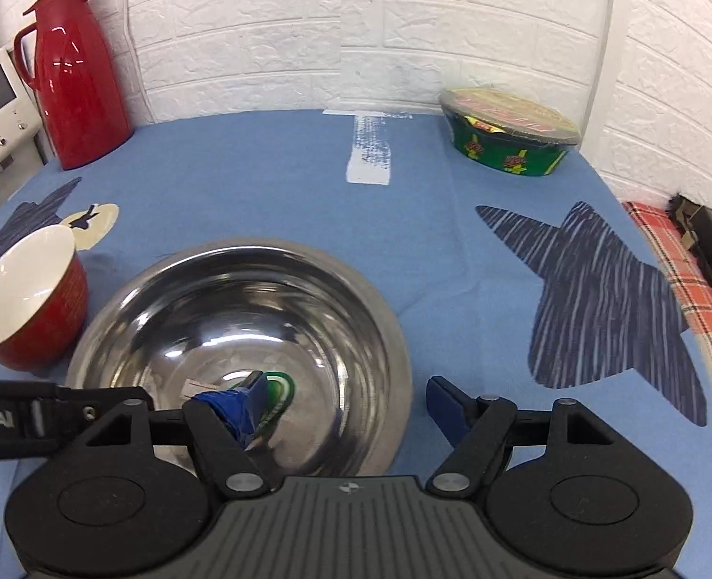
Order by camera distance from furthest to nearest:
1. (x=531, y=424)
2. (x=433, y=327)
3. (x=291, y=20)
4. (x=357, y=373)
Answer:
(x=291, y=20) > (x=433, y=327) > (x=357, y=373) > (x=531, y=424)

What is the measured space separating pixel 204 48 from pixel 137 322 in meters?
0.457

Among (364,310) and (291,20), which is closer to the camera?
(364,310)

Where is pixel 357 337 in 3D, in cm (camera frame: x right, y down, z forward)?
(0.1, 2.0, 14.9)

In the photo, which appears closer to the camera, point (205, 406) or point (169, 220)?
point (205, 406)

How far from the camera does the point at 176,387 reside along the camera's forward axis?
0.145 metres

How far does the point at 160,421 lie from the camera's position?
3.02 inches

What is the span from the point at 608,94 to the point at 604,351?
417 millimetres

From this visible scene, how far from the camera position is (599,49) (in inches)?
12.12

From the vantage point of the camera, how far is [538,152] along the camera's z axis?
30.5 cm

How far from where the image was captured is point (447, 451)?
14.7 cm

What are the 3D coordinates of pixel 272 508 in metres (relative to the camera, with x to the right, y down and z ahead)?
(-0.013, 0.035, 0.048)

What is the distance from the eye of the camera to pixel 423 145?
1.192 ft

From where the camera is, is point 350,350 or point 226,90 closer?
point 350,350

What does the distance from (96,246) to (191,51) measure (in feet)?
1.117

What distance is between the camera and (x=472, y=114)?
30.9 centimetres

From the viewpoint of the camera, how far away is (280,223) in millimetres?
265

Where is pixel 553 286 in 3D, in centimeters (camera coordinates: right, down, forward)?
(13.7, -0.2, 21.8)

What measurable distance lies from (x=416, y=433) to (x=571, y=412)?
0.087 meters

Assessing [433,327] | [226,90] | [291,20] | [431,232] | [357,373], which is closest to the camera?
[357,373]

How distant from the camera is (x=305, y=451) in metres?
0.132

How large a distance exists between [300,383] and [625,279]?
0.258m

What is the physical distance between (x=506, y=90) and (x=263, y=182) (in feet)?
1.150
